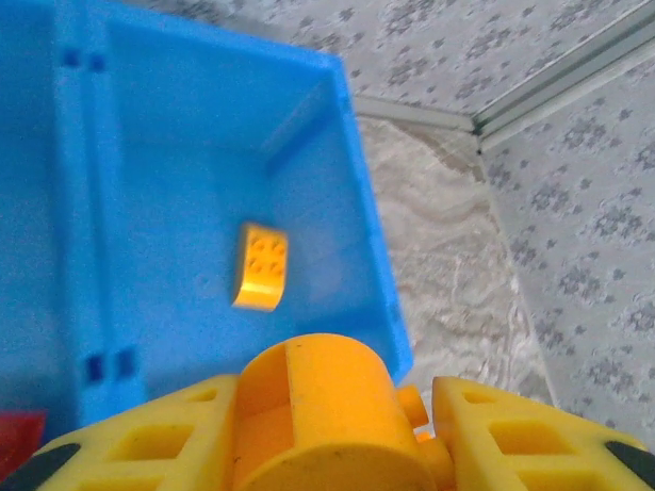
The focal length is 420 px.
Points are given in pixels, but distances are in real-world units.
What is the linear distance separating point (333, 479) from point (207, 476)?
0.063ft

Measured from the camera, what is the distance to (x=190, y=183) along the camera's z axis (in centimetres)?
31.2

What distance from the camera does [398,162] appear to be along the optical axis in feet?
1.478

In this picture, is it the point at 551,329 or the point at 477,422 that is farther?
the point at 551,329

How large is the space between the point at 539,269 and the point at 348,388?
558 mm

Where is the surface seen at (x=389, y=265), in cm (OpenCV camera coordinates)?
(3.7, 1.2, 24.8)

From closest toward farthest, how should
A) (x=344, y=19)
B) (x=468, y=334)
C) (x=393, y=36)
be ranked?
(x=344, y=19), (x=393, y=36), (x=468, y=334)

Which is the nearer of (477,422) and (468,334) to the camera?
(477,422)

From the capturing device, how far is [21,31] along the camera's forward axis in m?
0.194

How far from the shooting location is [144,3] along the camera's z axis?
0.295 metres

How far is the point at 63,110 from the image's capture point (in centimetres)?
17.5

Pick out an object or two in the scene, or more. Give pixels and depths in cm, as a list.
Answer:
- rounded orange brick (316, 396): 7.3 cm
- blue bin (360, 210): 25.4 cm

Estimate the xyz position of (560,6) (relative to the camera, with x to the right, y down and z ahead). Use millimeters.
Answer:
(226, -232, 397)

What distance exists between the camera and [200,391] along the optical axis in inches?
3.26

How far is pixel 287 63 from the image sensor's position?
25.7 cm

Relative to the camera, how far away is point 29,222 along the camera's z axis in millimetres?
250

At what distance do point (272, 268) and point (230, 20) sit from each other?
0.656ft

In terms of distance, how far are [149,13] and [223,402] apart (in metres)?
0.209
